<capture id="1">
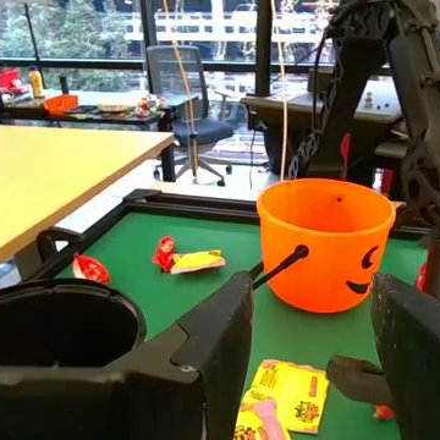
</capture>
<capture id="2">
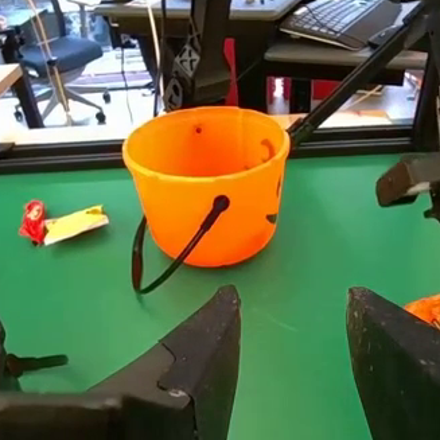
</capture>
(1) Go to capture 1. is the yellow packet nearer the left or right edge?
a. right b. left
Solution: a
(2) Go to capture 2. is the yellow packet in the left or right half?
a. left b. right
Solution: a
